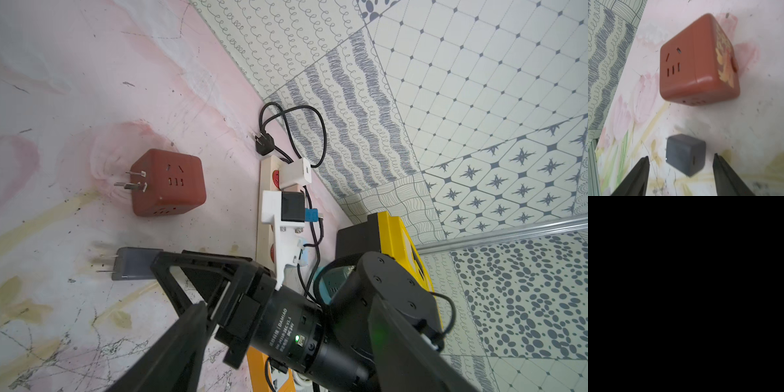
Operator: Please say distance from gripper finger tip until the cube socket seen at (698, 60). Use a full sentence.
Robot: From the fingertips, the distance to the cube socket seen at (698, 60) comes to 77 millimetres.
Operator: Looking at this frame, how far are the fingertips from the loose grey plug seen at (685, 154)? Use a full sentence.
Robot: The distance from the fingertips to the loose grey plug seen at (685, 154) is 17 millimetres.
